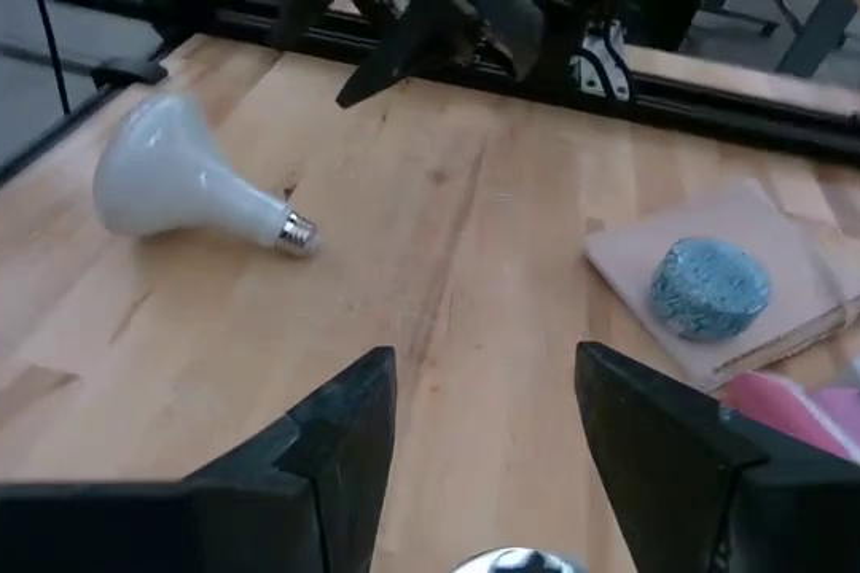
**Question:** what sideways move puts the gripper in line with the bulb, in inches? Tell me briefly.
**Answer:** Close to 6.3 inches left.

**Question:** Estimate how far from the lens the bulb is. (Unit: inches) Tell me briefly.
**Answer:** I'd say 11.5 inches.

